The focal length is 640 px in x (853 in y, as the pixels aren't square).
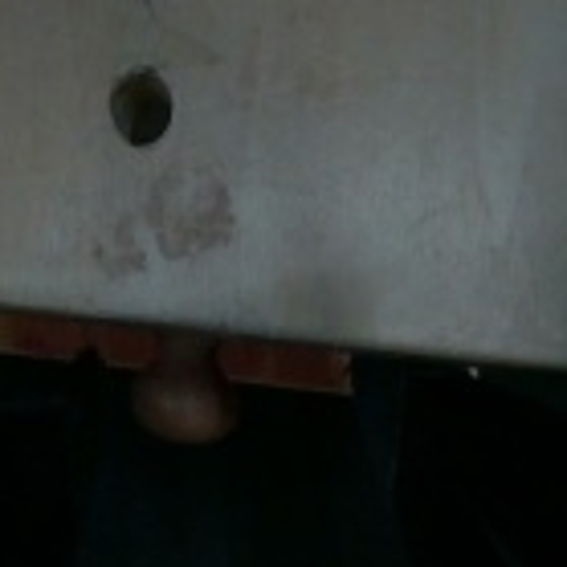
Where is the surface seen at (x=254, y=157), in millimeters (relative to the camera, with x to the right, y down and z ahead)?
(-4, -13, 92)

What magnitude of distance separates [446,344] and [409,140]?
0.86 inches

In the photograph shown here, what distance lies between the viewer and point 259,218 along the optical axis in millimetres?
91

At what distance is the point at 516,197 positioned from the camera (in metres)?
0.09

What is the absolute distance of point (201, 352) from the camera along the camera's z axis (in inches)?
5.40

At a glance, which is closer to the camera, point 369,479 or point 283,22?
point 283,22

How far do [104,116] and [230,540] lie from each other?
4.99 inches

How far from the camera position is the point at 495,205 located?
0.09 m

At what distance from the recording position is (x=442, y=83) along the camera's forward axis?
9.4cm

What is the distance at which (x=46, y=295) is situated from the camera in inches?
3.49

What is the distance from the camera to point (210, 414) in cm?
13.5

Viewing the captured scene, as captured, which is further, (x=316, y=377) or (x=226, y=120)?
(x=316, y=377)

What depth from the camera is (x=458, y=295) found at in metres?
0.09

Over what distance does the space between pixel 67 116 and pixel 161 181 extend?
0.02m

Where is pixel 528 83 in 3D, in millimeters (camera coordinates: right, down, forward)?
(34, -21, 94)

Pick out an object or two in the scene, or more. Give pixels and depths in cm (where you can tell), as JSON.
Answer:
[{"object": "red strip", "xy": [132, 348]}, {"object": "small knob-like handle", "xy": [177, 405], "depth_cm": 13.4}]

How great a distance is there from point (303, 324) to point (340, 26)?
0.107 feet
